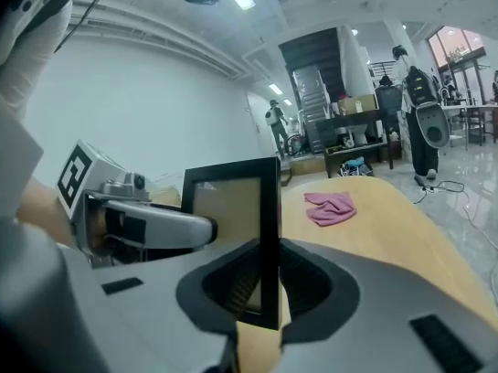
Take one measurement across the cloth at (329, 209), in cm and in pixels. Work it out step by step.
Real span ≈ 15.8 cm
Endpoints: (306, 210), (355, 208)
Span in pixels = √((355 − 306)² + (210 − 208)²) = 49 px
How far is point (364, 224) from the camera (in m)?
0.31
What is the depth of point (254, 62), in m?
2.51
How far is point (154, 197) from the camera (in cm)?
60.9
